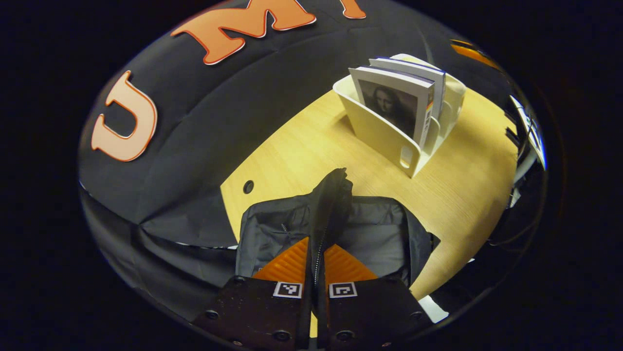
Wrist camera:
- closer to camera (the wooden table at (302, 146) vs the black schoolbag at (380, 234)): The black schoolbag
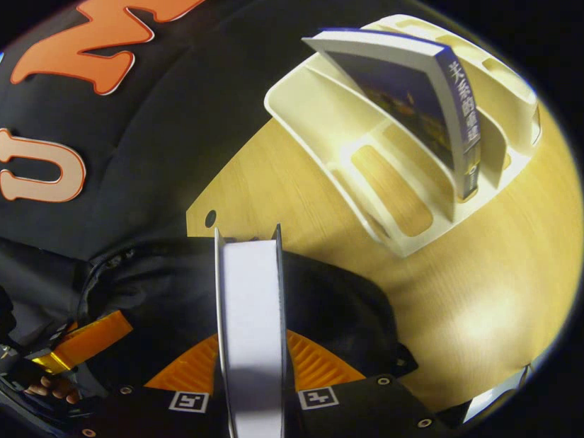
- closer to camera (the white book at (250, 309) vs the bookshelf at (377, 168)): The white book
